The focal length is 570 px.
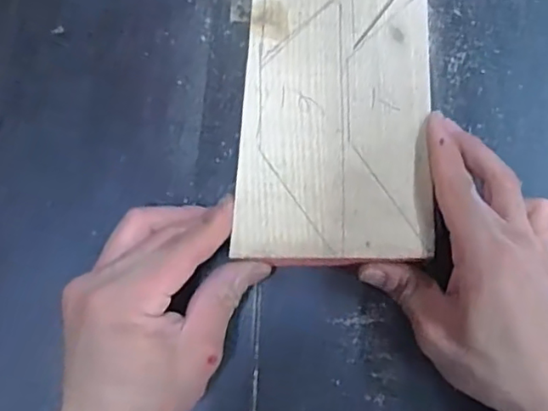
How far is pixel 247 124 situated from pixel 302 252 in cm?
8.0

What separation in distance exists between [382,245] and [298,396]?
10.0cm

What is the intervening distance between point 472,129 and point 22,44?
0.306 m

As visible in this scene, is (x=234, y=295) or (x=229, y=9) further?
(x=229, y=9)

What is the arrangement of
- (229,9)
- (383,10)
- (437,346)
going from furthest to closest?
(229,9) → (383,10) → (437,346)

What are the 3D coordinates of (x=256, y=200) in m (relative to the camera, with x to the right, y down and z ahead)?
(-0.009, -0.004, 0.324)

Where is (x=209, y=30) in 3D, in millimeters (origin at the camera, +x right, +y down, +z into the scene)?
(-43, -121, 389)

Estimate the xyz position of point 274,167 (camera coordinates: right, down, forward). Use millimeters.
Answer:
(2, -22, 327)

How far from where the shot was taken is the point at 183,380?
295 mm

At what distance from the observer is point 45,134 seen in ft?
1.263

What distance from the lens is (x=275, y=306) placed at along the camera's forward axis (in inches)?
13.73

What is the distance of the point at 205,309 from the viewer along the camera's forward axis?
0.313m

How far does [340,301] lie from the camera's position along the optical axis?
0.348m

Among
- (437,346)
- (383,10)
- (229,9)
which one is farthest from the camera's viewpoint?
(229,9)

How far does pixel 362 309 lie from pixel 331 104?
0.122 m

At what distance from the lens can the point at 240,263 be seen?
12.70 inches

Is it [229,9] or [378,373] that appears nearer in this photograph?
[378,373]

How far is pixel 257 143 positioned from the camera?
33.0cm

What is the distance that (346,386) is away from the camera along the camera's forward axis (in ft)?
1.120

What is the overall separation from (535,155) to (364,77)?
12.5cm

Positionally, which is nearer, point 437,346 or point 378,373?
point 437,346

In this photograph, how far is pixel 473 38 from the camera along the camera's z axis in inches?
14.63

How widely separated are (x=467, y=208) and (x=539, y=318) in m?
0.063
